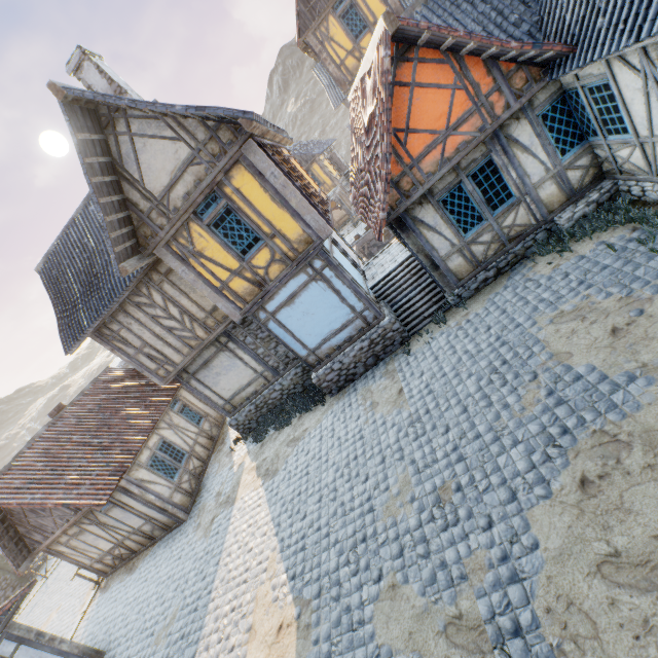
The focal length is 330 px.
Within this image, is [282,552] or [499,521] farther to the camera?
[282,552]

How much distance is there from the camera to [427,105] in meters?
7.02

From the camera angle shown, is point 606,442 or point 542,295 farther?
point 542,295

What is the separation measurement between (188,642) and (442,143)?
13.3 metres

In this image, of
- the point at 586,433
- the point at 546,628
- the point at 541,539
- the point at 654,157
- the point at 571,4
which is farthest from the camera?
the point at 654,157

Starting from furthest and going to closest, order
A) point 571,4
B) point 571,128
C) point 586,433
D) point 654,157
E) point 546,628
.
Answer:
point 571,128
point 654,157
point 571,4
point 586,433
point 546,628

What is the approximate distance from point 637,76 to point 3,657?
768 inches

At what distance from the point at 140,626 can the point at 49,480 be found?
5.67 metres

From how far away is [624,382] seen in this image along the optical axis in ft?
16.9

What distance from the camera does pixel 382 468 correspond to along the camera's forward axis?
7457mm

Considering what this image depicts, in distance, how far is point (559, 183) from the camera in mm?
8195

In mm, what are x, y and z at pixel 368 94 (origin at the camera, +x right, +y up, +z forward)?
(1012, 6008, 8414)

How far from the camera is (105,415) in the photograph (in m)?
14.3

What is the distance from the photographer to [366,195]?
10117mm

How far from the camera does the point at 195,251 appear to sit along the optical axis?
9172 mm

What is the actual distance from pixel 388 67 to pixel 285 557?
10.6 metres

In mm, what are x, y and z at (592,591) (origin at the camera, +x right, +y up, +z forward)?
(3115, -3103, 3887)

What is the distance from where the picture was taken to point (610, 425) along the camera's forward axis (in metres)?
4.90

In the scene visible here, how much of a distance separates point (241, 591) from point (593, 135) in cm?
1359

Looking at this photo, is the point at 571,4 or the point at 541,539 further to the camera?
the point at 571,4

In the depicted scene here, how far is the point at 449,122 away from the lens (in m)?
7.14

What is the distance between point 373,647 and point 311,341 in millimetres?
7136

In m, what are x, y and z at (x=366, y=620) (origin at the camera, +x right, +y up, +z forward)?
(0.62, -4.85, 5.47)
